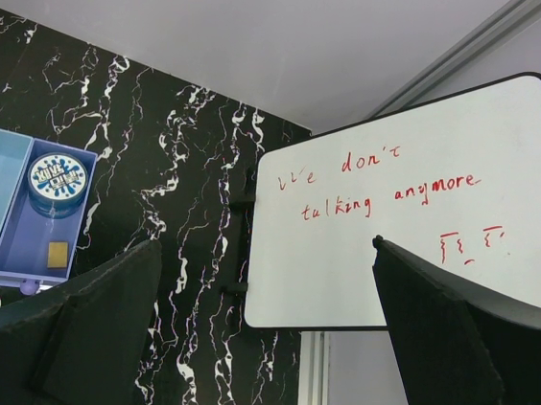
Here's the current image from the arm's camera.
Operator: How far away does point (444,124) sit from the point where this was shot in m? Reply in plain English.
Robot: Roughly 0.484m.
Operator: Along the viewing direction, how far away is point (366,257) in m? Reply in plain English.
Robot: 0.473m, roughly.
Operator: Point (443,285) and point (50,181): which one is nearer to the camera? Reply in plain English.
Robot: point (443,285)
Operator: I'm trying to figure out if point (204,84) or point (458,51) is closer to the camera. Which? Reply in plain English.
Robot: Going with point (458,51).
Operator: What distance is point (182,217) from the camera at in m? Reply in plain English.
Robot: It's 0.578m away.
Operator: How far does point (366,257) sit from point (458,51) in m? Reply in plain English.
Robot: I'd say 0.329m.
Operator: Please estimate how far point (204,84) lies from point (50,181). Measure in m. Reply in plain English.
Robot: Straight line: 0.336m.
